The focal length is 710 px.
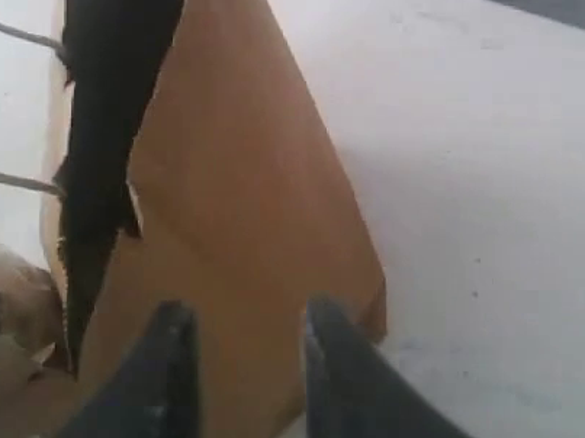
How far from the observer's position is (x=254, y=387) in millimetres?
362

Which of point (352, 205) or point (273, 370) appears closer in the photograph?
point (273, 370)

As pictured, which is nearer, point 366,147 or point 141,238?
point 141,238

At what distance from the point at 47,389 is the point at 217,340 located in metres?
0.11

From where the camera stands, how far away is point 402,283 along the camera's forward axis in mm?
466

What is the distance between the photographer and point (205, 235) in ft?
0.92

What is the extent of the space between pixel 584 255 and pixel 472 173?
0.274 feet

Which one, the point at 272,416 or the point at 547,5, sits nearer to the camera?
the point at 272,416

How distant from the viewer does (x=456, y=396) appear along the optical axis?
437mm

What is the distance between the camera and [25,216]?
1.711 ft

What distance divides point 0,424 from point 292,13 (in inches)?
14.42

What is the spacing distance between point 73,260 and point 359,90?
1.095 ft

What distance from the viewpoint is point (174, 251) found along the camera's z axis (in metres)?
0.27

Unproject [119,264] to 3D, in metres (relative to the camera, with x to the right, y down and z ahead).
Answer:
(-0.058, 0.015, 0.239)

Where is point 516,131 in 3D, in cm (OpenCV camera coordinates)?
(15.1, -6.0, 49.7)

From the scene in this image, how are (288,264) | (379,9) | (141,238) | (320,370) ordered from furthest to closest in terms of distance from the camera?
1. (379,9)
2. (288,264)
3. (141,238)
4. (320,370)

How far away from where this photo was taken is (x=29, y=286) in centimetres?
42.5

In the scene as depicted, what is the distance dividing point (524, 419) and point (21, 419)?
274 millimetres

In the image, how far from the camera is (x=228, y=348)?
321 mm

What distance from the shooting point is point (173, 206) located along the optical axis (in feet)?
0.85

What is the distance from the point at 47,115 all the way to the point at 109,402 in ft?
1.68

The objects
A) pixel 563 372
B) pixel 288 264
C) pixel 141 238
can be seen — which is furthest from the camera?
pixel 563 372

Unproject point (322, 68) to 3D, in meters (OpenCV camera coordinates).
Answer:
(0.023, -0.114, 0.537)
